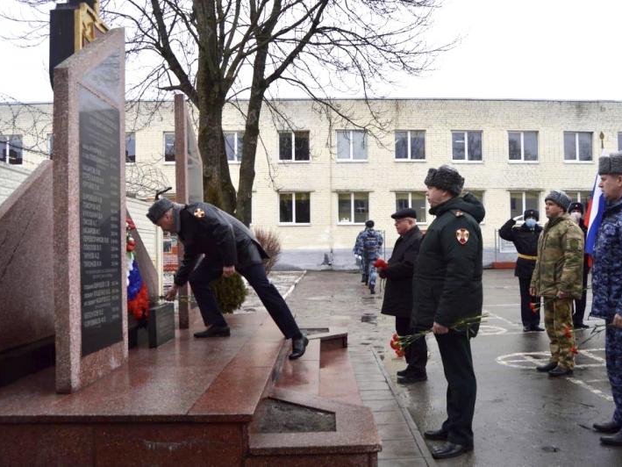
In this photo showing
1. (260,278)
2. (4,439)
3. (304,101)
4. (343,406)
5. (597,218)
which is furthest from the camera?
(304,101)

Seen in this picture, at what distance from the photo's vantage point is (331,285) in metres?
20.2

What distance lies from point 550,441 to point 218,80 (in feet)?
26.7

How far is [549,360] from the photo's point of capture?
7195 millimetres

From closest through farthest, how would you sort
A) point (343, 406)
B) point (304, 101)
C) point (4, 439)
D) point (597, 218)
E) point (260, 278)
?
point (4, 439)
point (343, 406)
point (260, 278)
point (597, 218)
point (304, 101)

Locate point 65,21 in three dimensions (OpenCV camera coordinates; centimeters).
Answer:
(-208, -180, 513)

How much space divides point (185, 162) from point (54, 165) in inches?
131

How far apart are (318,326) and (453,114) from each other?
21.8 meters

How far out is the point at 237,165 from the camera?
28.3 m

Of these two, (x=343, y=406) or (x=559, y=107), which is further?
(x=559, y=107)

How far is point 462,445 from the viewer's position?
13.7 feet

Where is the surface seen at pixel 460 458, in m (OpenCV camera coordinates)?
(1.02, 1.54, 4.09)

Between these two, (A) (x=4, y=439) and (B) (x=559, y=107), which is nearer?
(A) (x=4, y=439)

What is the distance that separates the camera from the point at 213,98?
1056 cm

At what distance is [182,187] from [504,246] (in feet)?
78.6

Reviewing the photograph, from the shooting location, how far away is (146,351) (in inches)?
218

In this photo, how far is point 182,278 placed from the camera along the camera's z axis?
6426mm

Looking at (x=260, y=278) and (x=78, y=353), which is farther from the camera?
(x=260, y=278)

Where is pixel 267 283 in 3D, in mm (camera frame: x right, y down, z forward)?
(-423, 479, 5809)

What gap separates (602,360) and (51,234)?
20.8 feet

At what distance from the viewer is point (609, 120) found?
96.3ft

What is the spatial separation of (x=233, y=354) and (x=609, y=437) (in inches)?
120

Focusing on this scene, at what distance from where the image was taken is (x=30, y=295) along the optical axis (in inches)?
189
